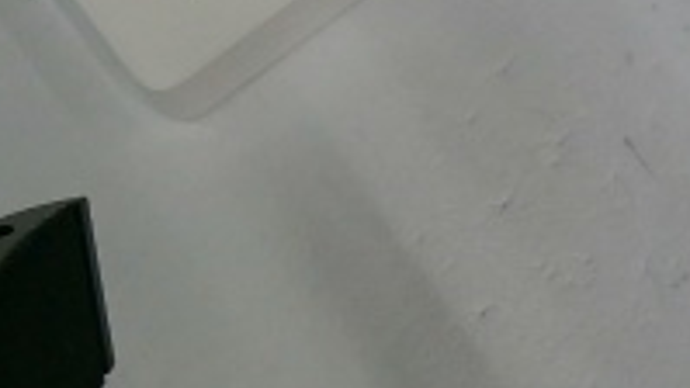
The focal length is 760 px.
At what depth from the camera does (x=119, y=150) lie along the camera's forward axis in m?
0.232

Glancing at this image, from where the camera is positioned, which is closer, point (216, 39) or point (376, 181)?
point (216, 39)

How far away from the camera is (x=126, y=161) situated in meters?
0.231

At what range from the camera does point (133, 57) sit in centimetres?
20.7

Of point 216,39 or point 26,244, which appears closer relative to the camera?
point 26,244

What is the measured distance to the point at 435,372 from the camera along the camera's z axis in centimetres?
21.8

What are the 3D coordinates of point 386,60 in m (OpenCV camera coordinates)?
(0.013, -0.041, 0.235)

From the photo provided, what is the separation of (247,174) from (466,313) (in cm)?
7.7

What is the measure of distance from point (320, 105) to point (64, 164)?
3.11 inches

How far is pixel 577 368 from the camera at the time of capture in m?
0.217

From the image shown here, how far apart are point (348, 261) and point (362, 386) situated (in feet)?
0.120

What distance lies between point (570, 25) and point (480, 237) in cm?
7.3

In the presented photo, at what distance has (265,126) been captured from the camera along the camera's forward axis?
0.761 ft

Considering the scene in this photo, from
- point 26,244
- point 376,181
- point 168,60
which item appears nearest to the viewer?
point 26,244

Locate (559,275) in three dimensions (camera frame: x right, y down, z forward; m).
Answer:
(0.064, 0.024, 0.222)

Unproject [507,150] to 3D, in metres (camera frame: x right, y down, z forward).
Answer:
(0.050, -0.013, 0.229)

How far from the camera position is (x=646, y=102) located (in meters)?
0.230

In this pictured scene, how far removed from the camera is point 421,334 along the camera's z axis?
0.722 feet

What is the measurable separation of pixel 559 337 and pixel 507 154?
5.7 cm

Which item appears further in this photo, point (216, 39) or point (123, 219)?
point (123, 219)

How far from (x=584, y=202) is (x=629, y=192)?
0.047 ft

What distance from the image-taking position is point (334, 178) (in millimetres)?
229

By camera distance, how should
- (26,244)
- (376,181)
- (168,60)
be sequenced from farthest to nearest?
(376,181), (168,60), (26,244)
